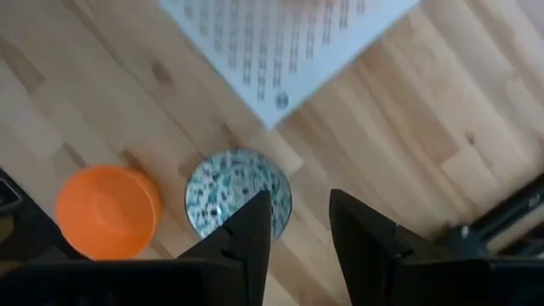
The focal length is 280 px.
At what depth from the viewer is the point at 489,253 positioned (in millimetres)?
335

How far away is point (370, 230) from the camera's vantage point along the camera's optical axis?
7.1 cm

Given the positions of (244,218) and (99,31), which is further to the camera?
(99,31)

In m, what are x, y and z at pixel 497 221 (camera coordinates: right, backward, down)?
(0.273, -0.338, 0.083)

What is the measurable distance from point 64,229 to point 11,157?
13.4 centimetres

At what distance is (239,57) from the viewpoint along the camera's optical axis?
0.681 feet

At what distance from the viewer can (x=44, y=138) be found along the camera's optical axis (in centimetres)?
35.6

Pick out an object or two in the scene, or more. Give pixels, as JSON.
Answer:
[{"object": "speckled bowl", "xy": [235, 195]}]

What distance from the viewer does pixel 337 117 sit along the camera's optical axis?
34.3 centimetres

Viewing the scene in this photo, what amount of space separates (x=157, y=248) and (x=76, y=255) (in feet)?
0.375

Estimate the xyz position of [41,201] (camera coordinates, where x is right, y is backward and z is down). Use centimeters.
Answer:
(-31.9, -36.8, 6.5)

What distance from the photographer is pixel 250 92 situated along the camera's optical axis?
0.692 feet

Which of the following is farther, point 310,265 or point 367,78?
point 310,265

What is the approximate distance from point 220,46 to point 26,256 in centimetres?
40.7

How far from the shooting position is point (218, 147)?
13.83 inches

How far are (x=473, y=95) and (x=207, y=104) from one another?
1.070 feet

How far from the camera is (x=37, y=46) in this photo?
0.341m

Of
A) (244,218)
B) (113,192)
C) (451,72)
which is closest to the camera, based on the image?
(244,218)
